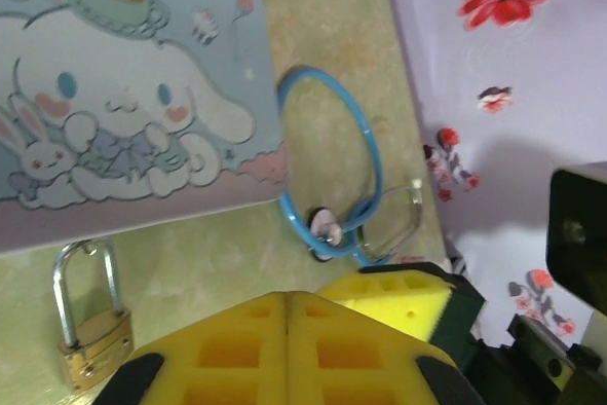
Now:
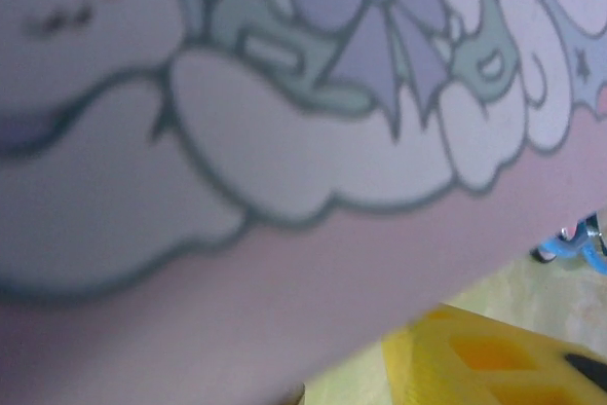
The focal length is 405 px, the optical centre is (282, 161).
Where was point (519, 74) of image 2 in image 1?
[187, 161]
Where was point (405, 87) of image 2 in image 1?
[134, 169]
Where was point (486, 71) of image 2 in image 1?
[170, 162]
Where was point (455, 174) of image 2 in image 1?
[152, 192]
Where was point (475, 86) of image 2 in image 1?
[163, 167]
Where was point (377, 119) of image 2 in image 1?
[123, 178]
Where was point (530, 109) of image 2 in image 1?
[192, 172]
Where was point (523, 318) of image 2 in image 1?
hidden
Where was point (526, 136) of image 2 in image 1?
[188, 181]
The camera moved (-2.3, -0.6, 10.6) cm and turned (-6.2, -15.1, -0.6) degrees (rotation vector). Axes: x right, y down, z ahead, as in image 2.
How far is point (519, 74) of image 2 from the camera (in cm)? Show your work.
Match in image 1: (187, 161)
Lens distortion: small
Corrected for the turn = (187, 161) rotated by (6.2, 15.1, 0.6) degrees = (296, 117)
Disparity in x = 296 - 519 = -223 px
Pixels from centre = 296 - 282 = 14 px
Depth = (focal length * move right - pixels from centre * move ahead) / disparity = (405 * (-2.3) - 14 * 10.6) / (-223) = (-931.5 - 148.4) / (-223) = -1079.9 / (-223) = 4.8 cm
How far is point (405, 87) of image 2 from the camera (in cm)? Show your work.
Match in image 1: (134, 169)
Lens distortion: small
Corrected for the turn = (134, 169) rotated by (6.2, 15.1, 0.6) degrees = (247, 125)
Disparity in x = 247 - 405 = -158 px
Pixels from centre = 247 - 282 = -35 px
Depth = (focal length * move right - pixels from centre * move ahead) / disparity = (405 * (-2.3) - (-35) * 10.6) / (-158) = (-931.5 - (-371)) / (-158) = -560.5 / (-158) = 3.5 cm
